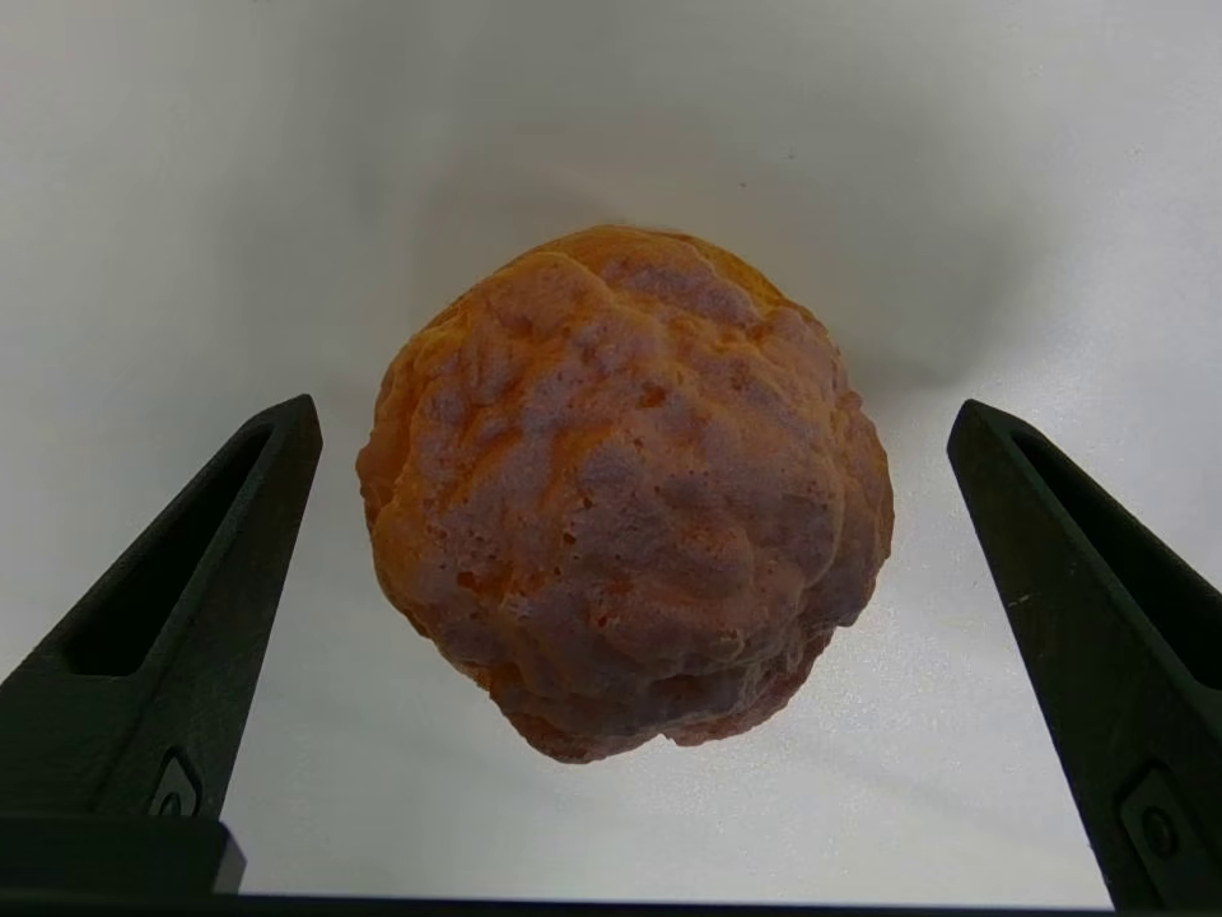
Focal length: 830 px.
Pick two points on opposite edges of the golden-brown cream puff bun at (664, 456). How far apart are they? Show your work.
Actual size ≈ 6.3 cm
Endpoints: (452, 666), (811, 312)
Size in pixels = sqrt((811 - 452)^2 + (666 - 312)^2) = 504 px
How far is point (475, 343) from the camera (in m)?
0.10
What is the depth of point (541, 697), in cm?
9.7
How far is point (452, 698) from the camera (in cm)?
17.5
